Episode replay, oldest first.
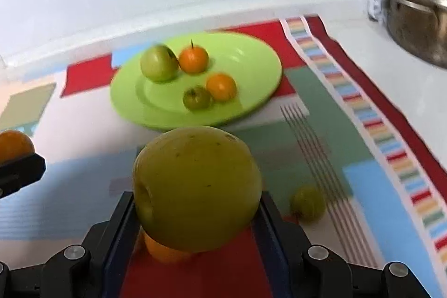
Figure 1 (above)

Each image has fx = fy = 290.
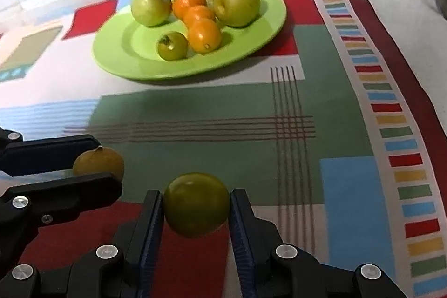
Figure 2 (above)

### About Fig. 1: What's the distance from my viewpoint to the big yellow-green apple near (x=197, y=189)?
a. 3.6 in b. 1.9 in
a

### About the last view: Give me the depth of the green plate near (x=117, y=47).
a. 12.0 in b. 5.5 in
a

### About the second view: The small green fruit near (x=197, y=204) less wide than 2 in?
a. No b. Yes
b

